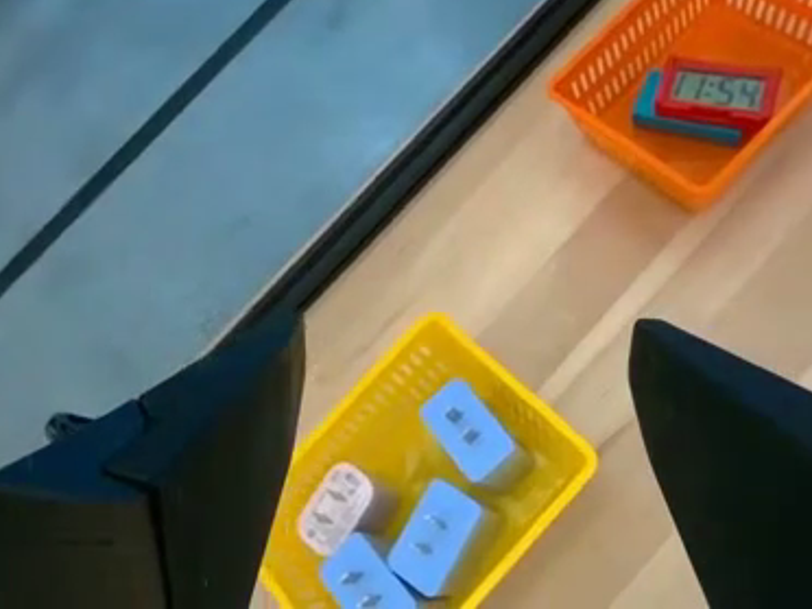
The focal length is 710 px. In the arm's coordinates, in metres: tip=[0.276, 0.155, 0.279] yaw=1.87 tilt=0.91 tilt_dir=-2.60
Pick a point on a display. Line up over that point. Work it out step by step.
Display: at (717, 99)
Going straight down, the gripper lands at: (593, 540)
Error right in the picture ~ 0.100 m
Error up in the picture ~ 0.220 m
Picture right, in the arm's axes = (cos(yaw), sin(yaw)) = (cos(1.87), sin(1.87)) = (-0.295, 0.956)
Picture up, in the arm's axes = (-sin(yaw), cos(yaw)) = (-0.956, -0.295)
Move = error right * picture right + error up * picture up = 0.100 * (-0.295, 0.956) + 0.220 * (-0.956, -0.295) = (-0.240, 0.031) m
New position = tip + move = (0.276, 0.155) + (-0.240, 0.031) = (0.036, 0.186) m
Distance to move = sqrt((-0.240)**2 + 0.031**2) = 0.242 m
Lined up before the move (within 0.02 m)? 0.242 >= 0.02, so no
